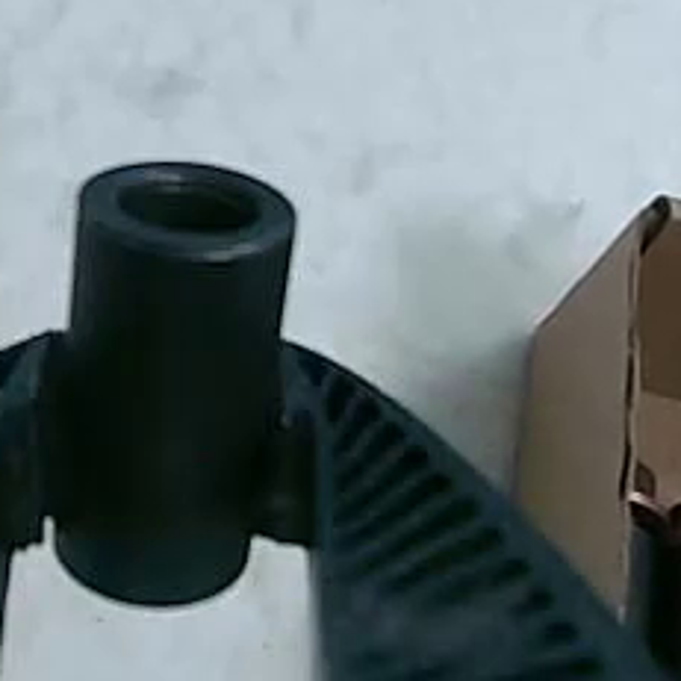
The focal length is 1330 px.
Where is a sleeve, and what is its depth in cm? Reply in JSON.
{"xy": [184, 311], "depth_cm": 11.2}
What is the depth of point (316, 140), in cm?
27.1
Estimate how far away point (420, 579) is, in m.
0.096
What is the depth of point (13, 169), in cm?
25.3
